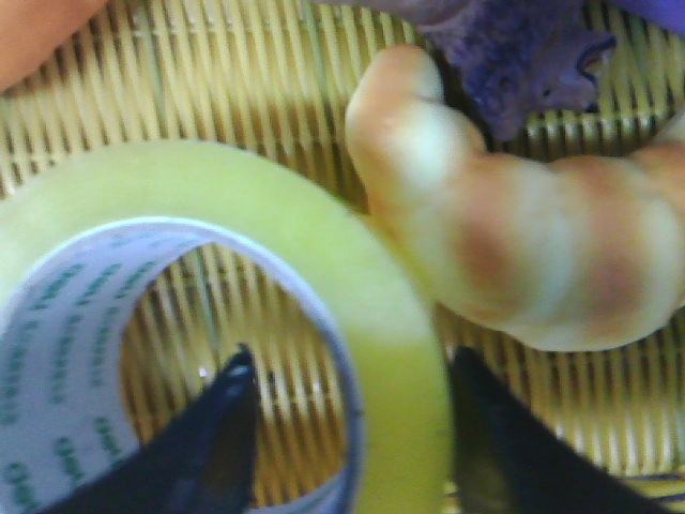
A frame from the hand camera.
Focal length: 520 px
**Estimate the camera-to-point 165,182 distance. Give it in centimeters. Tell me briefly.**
Approximately 10.2 centimeters.

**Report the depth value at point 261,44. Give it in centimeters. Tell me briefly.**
Its depth is about 15.8 centimeters.

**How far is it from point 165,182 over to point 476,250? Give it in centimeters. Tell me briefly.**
~7.2 centimeters

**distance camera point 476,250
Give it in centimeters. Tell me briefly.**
12.6 centimeters, roughly.

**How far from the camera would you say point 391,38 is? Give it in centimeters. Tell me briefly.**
About 15.8 centimeters from the camera.

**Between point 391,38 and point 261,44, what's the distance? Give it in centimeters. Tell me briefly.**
Looks like 3.9 centimeters.

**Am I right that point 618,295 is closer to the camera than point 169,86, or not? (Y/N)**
Y

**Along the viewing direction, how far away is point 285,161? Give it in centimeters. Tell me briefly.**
I'd estimate 16.1 centimeters.

